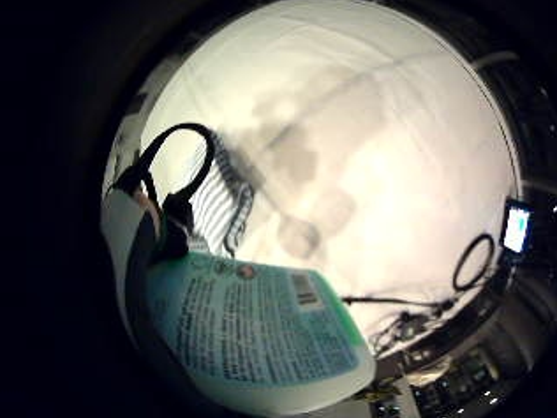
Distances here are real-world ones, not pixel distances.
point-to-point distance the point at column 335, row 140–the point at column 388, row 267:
19 cm
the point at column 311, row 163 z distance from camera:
17 cm
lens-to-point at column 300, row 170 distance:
18 cm
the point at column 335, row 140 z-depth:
15 cm
